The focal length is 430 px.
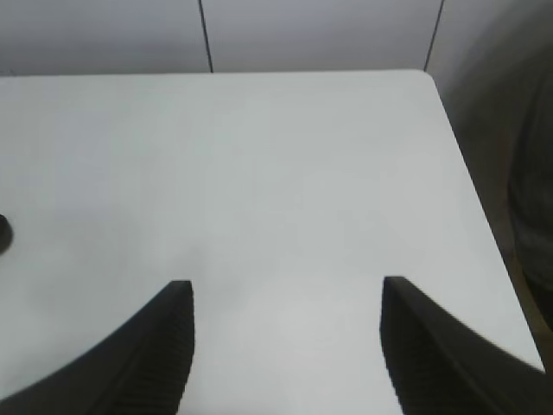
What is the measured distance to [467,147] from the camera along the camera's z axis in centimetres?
78.6

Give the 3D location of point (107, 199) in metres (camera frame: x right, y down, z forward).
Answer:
(-0.183, 0.007, 0.470)

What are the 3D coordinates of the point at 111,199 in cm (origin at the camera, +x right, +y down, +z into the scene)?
(-17.8, 0.7, 47.0)

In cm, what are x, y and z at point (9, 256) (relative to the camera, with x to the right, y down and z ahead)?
(-26.1, 6.2, 42.6)

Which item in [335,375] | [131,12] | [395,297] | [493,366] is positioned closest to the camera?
[493,366]

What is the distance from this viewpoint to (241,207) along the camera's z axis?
46.0cm

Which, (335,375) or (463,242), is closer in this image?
(335,375)

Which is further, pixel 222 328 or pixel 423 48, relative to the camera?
pixel 423 48

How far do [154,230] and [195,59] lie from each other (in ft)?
0.981

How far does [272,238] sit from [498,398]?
1.229 feet

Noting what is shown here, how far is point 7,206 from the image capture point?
46.5cm

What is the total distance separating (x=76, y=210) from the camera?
46.1 centimetres

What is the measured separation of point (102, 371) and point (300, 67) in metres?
0.613

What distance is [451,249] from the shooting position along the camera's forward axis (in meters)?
0.423

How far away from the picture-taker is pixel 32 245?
0.434 meters

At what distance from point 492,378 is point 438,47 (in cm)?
64.7

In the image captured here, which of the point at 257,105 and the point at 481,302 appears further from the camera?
the point at 257,105

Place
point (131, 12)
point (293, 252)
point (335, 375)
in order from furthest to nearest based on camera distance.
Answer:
point (131, 12) → point (293, 252) → point (335, 375)

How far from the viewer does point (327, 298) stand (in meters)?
0.394

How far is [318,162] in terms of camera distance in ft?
1.641

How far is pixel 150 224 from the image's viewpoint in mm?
449

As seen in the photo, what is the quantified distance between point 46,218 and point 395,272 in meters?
0.358

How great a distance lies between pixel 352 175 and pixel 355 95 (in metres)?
0.148
